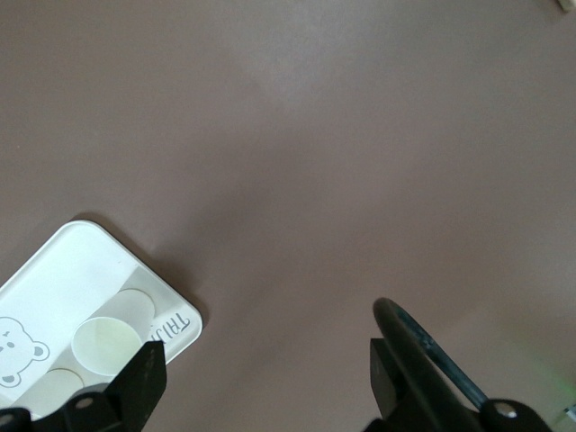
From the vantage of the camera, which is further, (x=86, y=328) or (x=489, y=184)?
(x=489, y=184)

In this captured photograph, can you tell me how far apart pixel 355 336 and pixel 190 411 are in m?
0.272

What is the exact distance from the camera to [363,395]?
531 mm

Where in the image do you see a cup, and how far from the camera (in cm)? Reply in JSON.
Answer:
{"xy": [108, 344], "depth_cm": 38.6}

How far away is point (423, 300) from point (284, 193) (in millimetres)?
251

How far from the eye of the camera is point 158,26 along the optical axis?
0.367 m

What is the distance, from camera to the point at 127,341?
0.387 m

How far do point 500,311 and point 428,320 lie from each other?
109 mm

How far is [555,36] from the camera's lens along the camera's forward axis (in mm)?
400

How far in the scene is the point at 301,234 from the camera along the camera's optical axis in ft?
1.469

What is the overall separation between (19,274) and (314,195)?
0.378 metres

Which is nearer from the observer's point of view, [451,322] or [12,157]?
[12,157]

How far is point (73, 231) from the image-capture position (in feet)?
1.378

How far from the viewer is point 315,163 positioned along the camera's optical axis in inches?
16.63

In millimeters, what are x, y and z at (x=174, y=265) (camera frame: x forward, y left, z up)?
(448, 149, -62)

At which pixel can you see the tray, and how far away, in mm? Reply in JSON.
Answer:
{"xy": [53, 270], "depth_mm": 434}

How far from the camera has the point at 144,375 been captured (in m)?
0.128

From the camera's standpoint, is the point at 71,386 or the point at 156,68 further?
the point at 71,386

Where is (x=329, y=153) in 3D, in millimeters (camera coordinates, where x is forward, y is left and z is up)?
(420, -48, 77)
